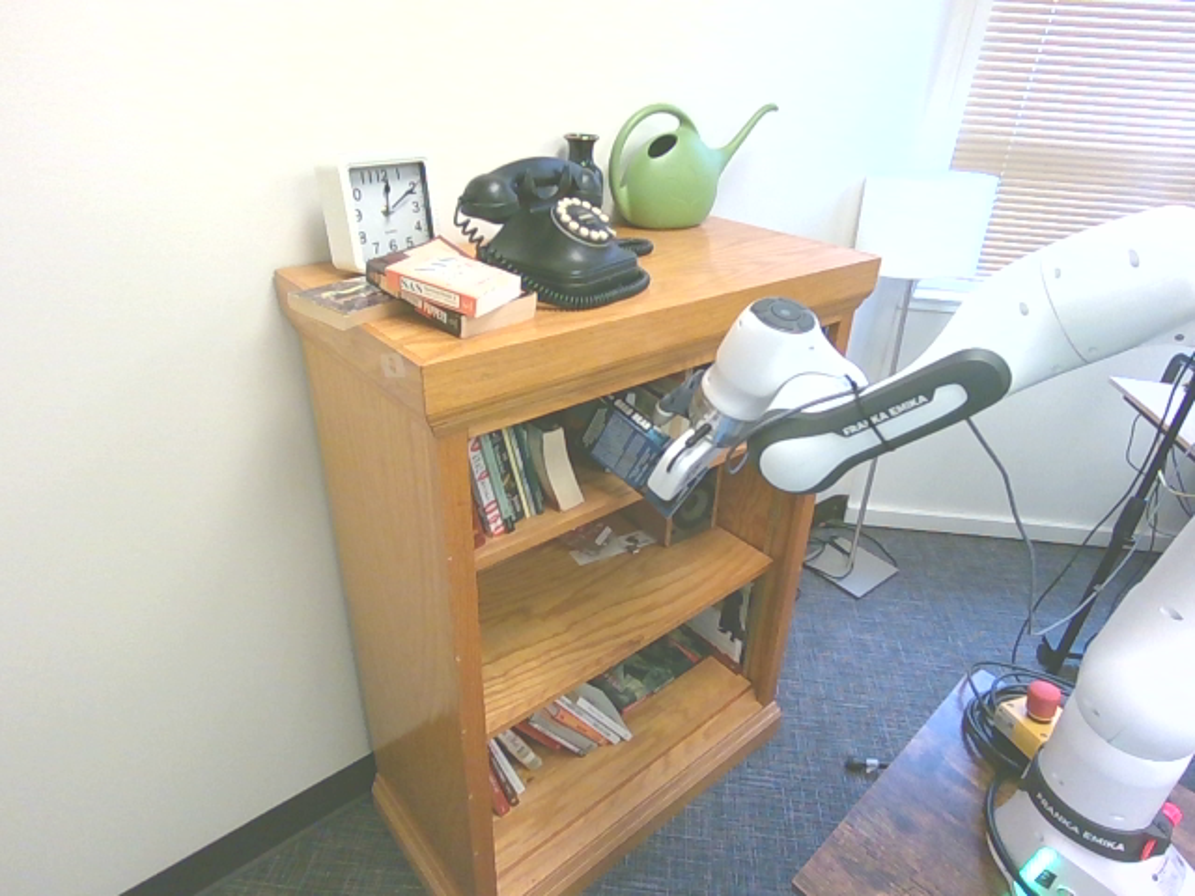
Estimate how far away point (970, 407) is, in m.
0.653
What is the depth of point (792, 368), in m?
0.802
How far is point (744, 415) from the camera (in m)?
0.852
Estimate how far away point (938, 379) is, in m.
0.650
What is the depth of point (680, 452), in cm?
85.4
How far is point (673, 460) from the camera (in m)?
0.858
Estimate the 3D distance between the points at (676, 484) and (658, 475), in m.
0.026
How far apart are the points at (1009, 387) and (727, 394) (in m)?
0.289
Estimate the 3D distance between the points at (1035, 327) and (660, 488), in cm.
43.0
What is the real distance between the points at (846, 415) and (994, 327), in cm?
14.3
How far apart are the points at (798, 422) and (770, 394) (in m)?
0.102
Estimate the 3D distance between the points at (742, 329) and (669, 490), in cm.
21.4
